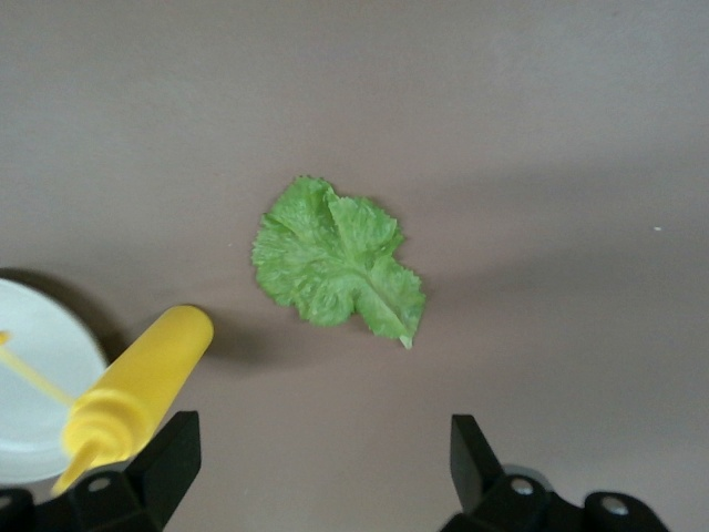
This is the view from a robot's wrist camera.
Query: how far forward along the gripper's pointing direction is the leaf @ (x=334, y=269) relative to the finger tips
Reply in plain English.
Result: Roughly 19.5 cm.
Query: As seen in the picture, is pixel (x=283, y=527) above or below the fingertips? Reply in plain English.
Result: In the picture, pixel (x=283, y=527) is below the fingertips.
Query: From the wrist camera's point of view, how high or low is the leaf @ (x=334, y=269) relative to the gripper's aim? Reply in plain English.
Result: The leaf @ (x=334, y=269) is 3.6 cm up.
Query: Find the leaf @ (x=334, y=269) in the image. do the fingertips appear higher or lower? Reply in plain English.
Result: In the image, the fingertips appear lower than the leaf @ (x=334, y=269).
